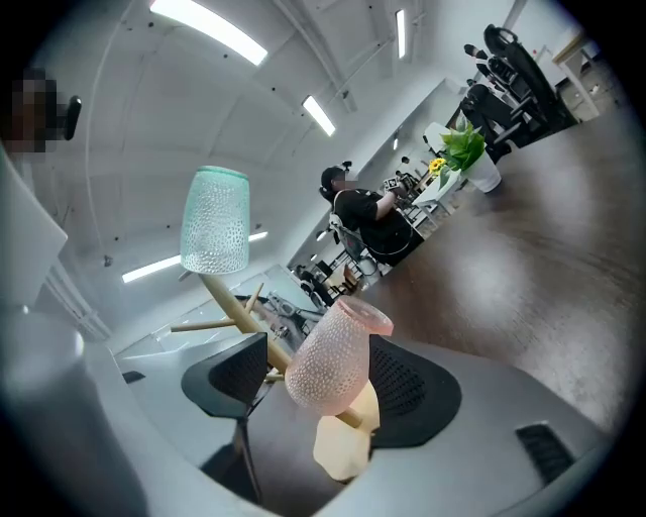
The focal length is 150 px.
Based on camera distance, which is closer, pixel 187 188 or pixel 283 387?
pixel 283 387

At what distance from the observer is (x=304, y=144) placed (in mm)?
3320

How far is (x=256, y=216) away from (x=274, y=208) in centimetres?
63.3

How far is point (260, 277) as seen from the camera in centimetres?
424.9

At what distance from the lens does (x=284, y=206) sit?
4.618 m

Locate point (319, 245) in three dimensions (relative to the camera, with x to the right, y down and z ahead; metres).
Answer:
(-0.038, -0.559, 6.205)

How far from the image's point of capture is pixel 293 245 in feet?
16.534

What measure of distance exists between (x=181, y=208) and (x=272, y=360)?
345.4cm

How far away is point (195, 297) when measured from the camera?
279.3 cm

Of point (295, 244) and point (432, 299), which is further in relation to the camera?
point (295, 244)

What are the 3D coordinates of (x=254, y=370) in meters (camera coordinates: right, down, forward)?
(-0.038, 0.063, 0.072)

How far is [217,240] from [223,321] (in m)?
0.088

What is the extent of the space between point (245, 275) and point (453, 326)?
445.7 centimetres

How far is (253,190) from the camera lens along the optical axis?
343.3cm

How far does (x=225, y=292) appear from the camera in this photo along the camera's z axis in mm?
163

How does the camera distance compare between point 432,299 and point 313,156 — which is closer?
point 432,299

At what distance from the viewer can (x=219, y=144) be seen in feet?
6.366
